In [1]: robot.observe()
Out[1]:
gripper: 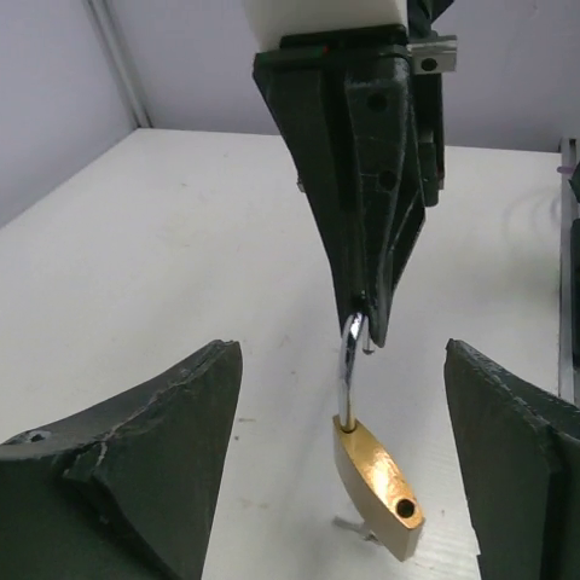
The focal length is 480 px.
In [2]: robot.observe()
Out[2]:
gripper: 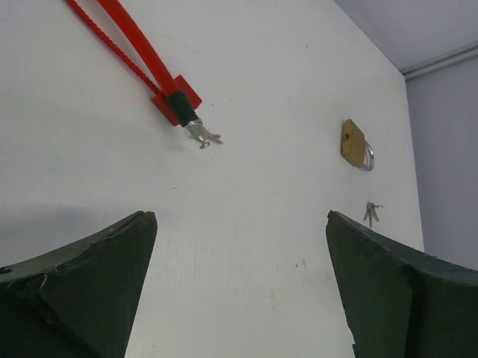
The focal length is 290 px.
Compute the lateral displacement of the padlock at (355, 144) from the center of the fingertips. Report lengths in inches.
Right: 7.2in
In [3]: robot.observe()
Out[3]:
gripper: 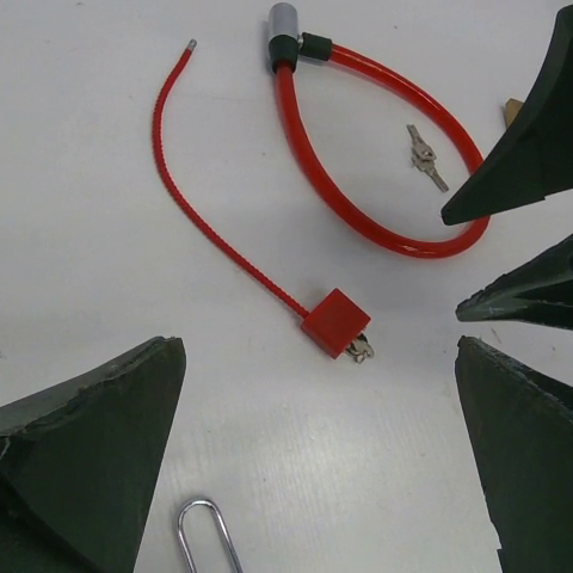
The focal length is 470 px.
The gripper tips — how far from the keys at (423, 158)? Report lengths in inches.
11.4in
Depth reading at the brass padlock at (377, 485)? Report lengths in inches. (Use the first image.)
8.5in
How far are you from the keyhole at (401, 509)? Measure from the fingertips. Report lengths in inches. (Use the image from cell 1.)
4.2in
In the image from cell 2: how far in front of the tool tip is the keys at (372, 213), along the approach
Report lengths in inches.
8.2in
